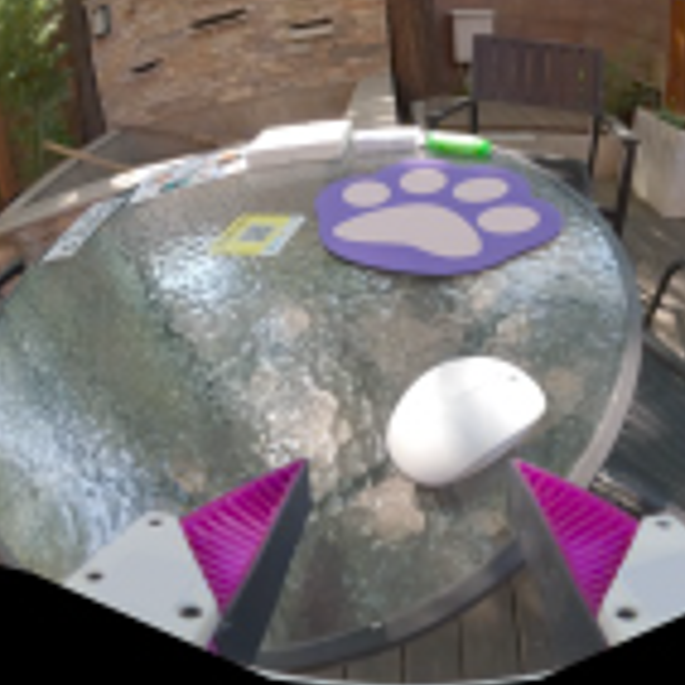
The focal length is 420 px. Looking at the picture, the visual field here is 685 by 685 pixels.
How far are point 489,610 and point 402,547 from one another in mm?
849

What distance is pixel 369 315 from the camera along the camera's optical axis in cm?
32.1

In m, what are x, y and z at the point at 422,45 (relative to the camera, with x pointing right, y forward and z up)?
(0.493, 2.427, 2.107)

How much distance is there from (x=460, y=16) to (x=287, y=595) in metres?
3.430

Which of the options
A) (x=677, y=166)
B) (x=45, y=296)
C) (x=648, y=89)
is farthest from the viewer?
(x=648, y=89)

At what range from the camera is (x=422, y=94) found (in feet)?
8.696

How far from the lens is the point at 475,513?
7.73 inches

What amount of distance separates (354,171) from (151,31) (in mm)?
3382

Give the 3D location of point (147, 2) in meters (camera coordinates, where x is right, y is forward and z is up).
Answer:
(-1.749, 2.229, 2.638)

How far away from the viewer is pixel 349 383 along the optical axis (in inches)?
10.90

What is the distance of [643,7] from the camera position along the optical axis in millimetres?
1952

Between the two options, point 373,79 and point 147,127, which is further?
point 147,127

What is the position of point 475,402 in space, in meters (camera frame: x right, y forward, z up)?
(0.067, 0.208, -0.032)

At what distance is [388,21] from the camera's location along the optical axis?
2.378m

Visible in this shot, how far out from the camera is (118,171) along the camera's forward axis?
8.747 feet

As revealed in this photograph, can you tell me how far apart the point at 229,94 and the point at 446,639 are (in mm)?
3543

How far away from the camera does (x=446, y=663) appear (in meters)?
0.708

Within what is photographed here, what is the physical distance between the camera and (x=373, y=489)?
8.59 inches

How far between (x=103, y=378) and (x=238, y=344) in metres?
0.127

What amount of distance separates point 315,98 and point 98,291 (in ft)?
9.858

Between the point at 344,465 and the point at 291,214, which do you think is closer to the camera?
the point at 344,465

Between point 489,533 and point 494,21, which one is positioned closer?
point 489,533

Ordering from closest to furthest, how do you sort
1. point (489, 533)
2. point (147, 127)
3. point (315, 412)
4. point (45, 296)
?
point (489, 533) → point (315, 412) → point (45, 296) → point (147, 127)
